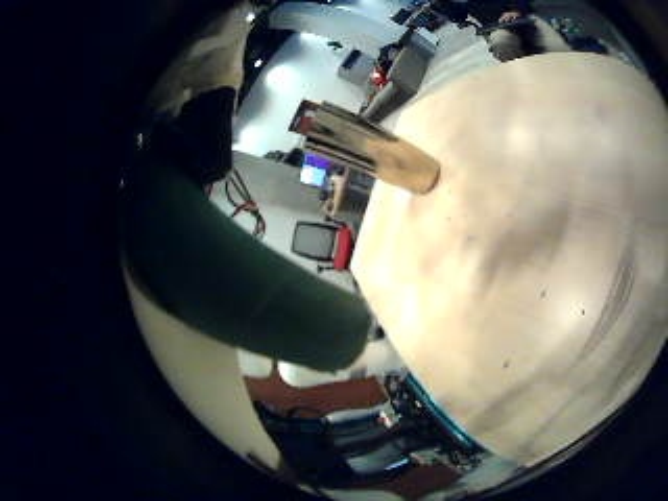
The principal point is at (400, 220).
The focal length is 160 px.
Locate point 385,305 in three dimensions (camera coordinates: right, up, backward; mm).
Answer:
(-44, -238, -403)

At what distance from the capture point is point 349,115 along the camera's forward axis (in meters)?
0.232

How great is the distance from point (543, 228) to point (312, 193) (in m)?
2.503

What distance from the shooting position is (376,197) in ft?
2.018

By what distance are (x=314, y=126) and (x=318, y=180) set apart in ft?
6.159

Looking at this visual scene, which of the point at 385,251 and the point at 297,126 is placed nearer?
the point at 385,251

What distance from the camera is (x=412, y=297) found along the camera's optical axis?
0.329 m

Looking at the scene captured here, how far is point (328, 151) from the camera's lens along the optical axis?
243mm

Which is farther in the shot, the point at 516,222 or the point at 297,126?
the point at 297,126

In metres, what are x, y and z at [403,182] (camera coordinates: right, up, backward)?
(0.007, 0.081, -0.332)

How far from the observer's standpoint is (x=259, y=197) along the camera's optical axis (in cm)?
173.7

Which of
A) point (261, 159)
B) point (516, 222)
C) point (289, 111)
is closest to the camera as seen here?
point (516, 222)

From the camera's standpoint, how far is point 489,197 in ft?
0.789

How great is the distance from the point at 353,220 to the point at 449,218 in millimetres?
2261

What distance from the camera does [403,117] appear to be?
0.602 metres

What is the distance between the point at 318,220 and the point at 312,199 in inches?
13.17

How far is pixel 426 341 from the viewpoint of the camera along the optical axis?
0.262 meters

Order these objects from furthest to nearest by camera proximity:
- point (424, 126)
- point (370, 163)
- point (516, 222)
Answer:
1. point (424, 126)
2. point (370, 163)
3. point (516, 222)

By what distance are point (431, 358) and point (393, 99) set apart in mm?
3564

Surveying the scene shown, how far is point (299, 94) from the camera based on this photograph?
2.405m

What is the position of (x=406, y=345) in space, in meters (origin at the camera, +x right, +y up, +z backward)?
(0.012, -0.288, -0.300)

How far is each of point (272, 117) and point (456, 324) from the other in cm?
414.6

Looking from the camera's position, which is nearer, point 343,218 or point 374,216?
point 374,216
